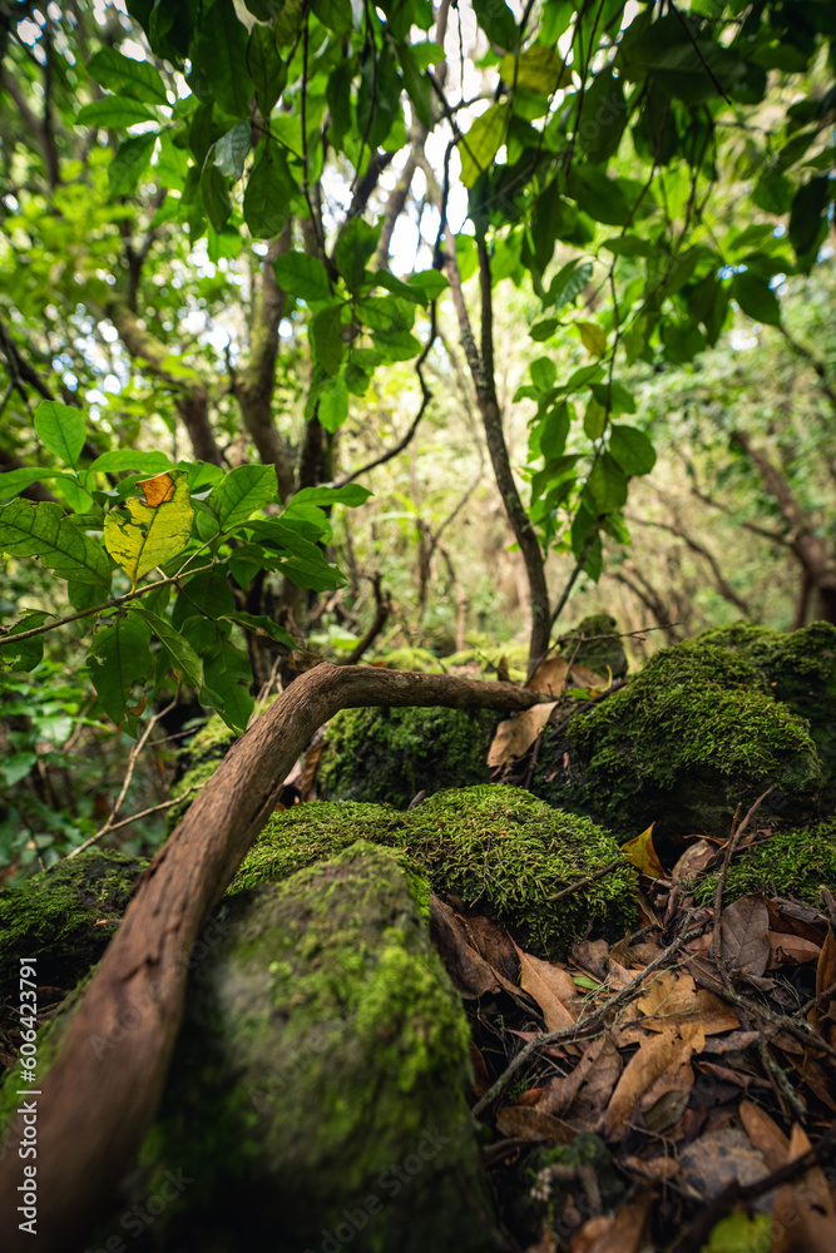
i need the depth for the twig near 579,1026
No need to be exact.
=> Approximately 42 cm.
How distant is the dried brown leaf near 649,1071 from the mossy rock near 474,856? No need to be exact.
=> Approximately 21 cm.
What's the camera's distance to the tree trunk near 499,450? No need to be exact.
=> Approximately 88 cm.
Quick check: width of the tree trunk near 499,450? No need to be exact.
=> Approximately 3 cm.
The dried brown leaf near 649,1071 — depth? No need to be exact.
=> Approximately 40 cm.
